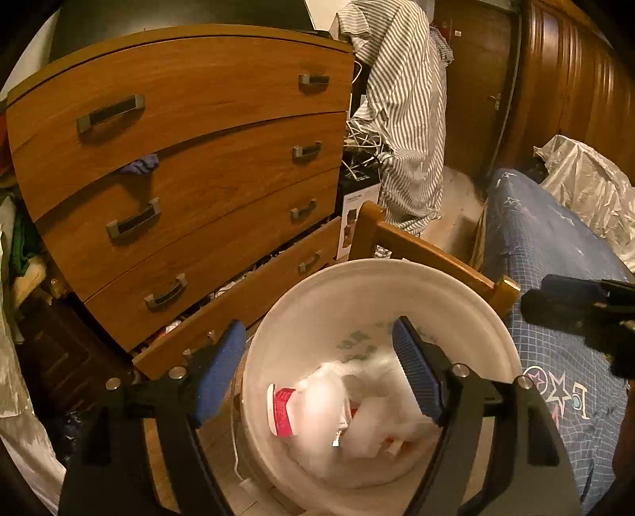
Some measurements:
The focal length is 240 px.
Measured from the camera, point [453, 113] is 1792 millimeters away.
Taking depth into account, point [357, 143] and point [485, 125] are 1950 millimeters apart.
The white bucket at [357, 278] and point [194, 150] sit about 327 millimeters from each other.
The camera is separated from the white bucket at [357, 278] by 247 millimeters.
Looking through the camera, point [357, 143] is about 761 millimeters away.
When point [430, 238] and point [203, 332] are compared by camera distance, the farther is point [430, 238].
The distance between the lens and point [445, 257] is 274 millimeters.
